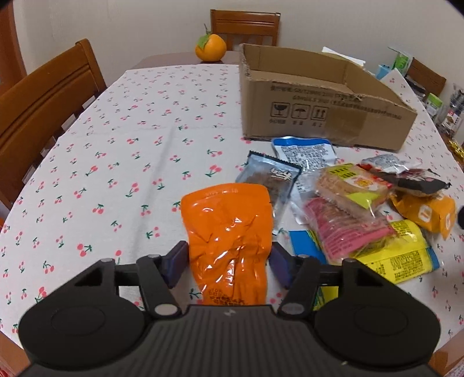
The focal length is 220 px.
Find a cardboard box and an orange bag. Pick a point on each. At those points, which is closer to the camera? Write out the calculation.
Cardboard box: at (300, 93), depth ≈ 20.0 cm
Orange bag: at (228, 220), depth ≈ 14.7 cm
Depths: 14.7 < 20.0
Closer: orange bag
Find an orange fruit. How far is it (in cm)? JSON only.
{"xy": [215, 49], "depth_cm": 44.0}
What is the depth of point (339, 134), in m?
0.240
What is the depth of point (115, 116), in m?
0.295
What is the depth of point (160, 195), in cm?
19.6
